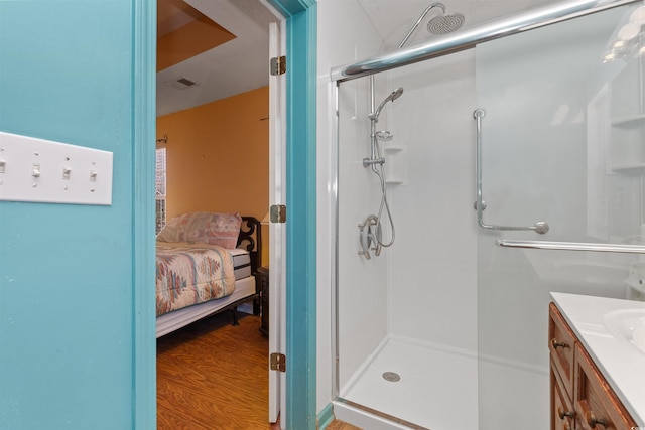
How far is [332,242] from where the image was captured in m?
1.65

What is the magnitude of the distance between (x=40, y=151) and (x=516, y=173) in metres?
1.84

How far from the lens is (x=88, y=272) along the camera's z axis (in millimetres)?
650

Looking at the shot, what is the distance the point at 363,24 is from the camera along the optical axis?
1.98 m

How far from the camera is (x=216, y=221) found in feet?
11.0

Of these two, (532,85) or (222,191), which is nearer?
(532,85)

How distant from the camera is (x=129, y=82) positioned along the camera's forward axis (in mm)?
710

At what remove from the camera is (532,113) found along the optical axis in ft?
5.01

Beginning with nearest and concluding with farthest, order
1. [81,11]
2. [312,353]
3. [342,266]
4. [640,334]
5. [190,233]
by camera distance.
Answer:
[81,11] < [640,334] < [312,353] < [342,266] < [190,233]

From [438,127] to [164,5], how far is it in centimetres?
226

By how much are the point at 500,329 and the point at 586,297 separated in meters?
0.59

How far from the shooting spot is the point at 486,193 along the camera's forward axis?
1627mm

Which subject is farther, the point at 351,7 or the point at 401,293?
the point at 401,293

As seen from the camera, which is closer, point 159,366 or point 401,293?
point 159,366

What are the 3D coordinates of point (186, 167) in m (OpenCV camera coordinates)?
(-1.88, -0.66, 4.14)

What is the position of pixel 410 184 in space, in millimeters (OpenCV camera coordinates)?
(724, -248, 2455)

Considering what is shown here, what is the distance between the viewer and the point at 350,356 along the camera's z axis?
1844 millimetres

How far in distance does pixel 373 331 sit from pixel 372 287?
33cm

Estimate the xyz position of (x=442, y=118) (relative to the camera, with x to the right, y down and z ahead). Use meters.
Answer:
(0.93, -0.74, 2.30)

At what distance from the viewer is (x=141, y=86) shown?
0.73 meters

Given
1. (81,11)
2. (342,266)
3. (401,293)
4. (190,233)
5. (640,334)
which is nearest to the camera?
(81,11)

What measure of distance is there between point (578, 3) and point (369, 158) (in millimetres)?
1234

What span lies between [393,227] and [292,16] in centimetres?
160
